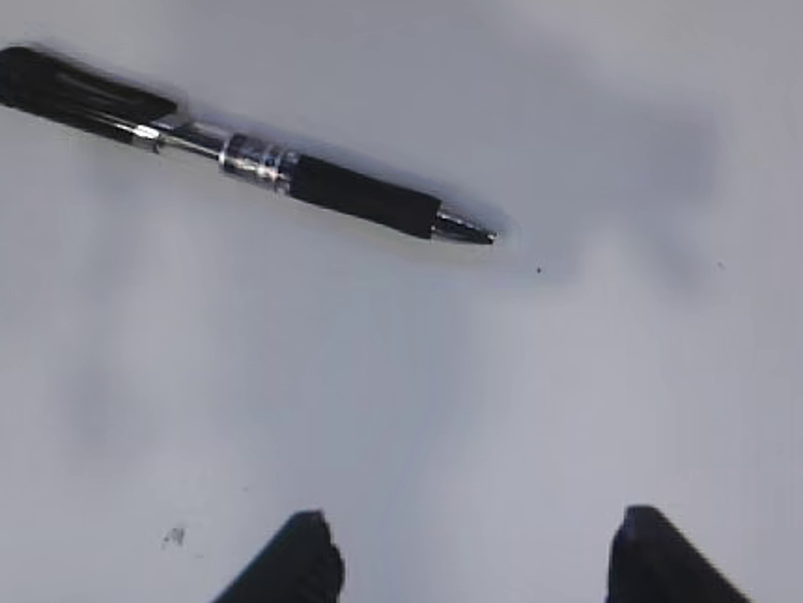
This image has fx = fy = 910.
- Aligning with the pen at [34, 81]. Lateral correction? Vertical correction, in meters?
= 0.108 to the left, then 0.037 up
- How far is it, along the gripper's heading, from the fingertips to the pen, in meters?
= 0.148
